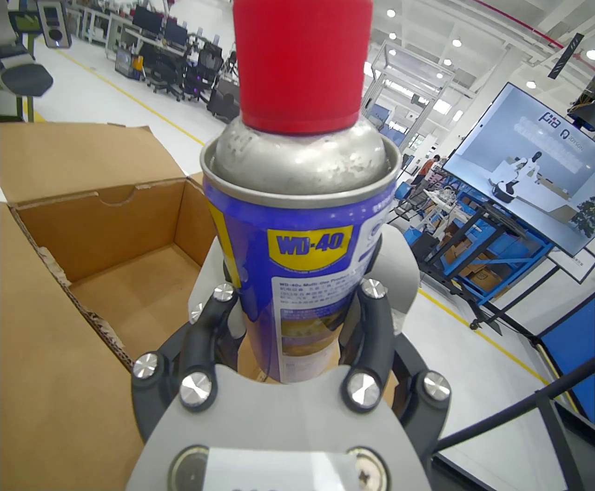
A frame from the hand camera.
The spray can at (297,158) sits 5.7 cm from the camera.
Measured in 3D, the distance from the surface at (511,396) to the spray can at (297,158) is 262.1 cm.
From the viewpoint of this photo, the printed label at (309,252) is 6.5 cm away.
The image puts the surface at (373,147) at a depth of 6.5 cm.
